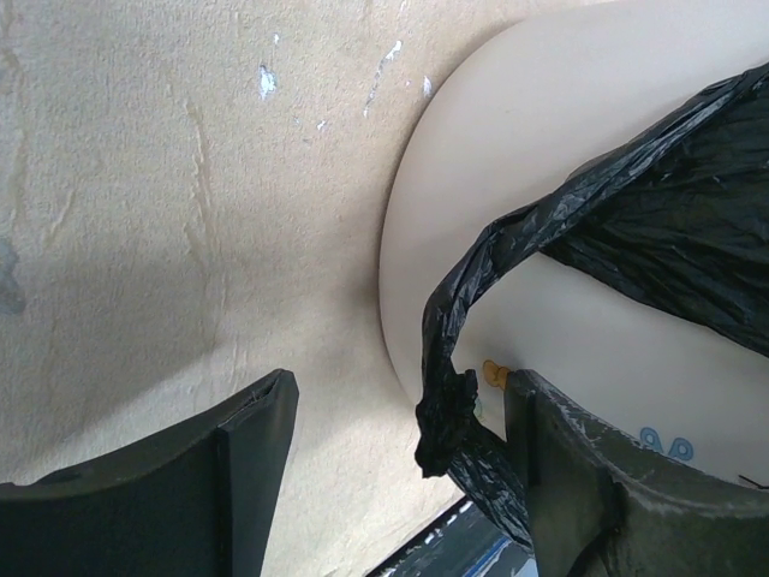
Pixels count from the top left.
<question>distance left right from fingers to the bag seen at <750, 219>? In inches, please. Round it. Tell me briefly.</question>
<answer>The off-center distance of the bag seen at <750, 219> from the gripper centerline is 3in right.</answer>
